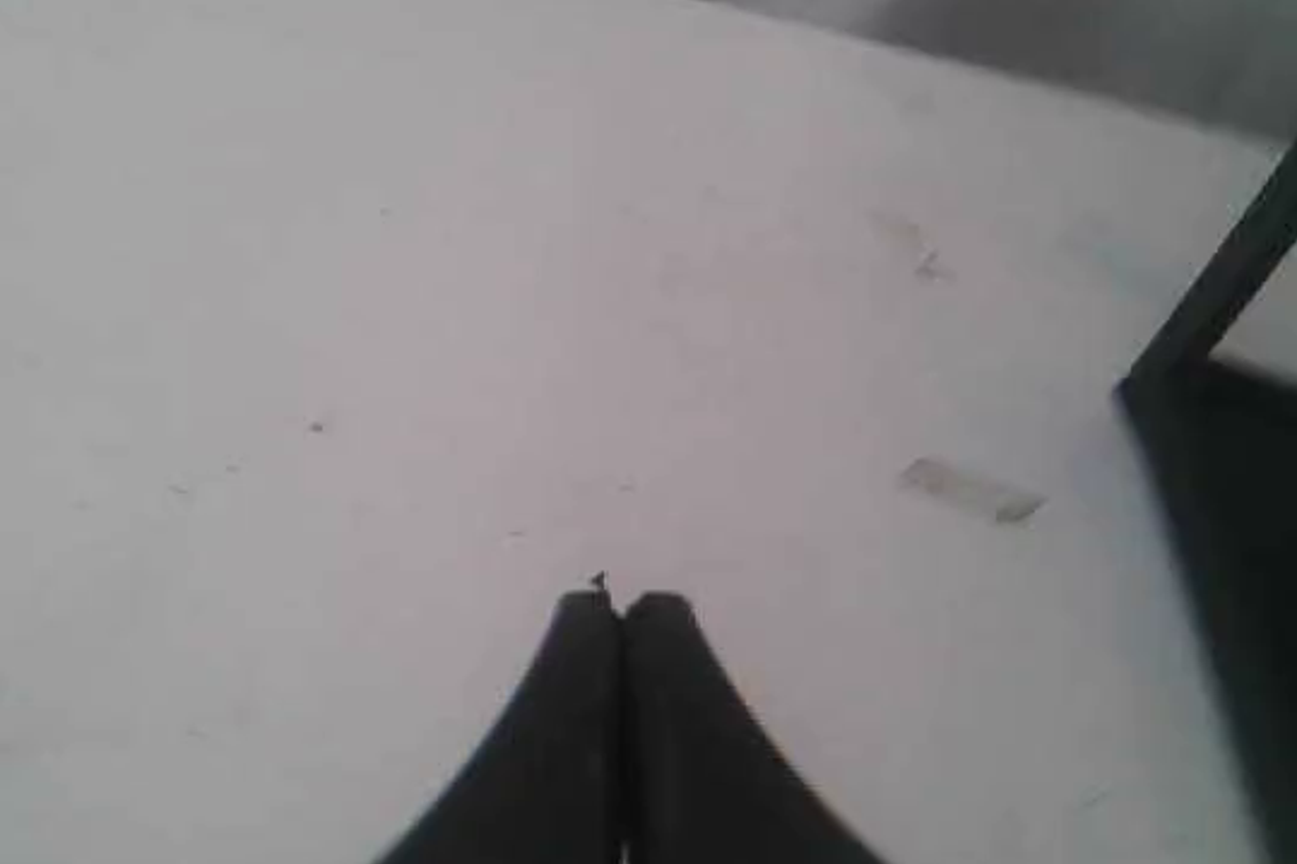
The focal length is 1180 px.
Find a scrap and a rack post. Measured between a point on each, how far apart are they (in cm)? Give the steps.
Scrap: pixel (973, 492), depth ≈ 41.8 cm
Rack post: pixel (1262, 237), depth ≈ 42.6 cm
Gap across the image ≈ 13.8 cm
Depth gap = 42.6 - 41.8 = 0.8 cm
Total distance = √(gap across the image² + depth gap²) = √(13.8² + 0.8²) = 13.8 cm
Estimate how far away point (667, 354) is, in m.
0.426
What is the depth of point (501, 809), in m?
0.079
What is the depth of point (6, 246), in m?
0.365
